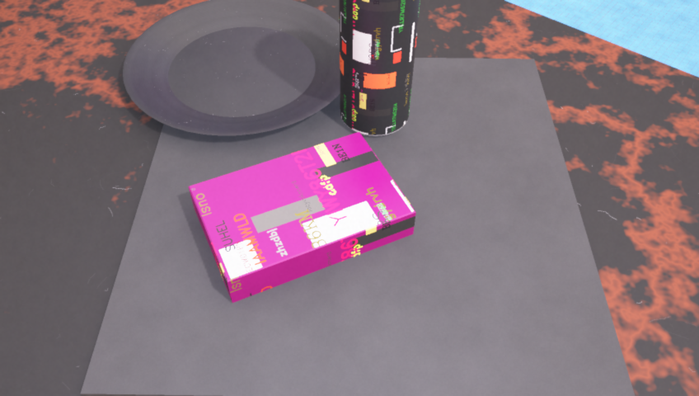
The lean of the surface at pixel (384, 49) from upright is 0 degrees.
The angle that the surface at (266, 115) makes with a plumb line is 71 degrees.
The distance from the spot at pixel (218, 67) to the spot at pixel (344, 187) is 18.8 cm.
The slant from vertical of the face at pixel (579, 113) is 90 degrees.
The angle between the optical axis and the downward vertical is 41 degrees.
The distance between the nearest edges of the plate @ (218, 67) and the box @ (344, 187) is 3.6 cm.
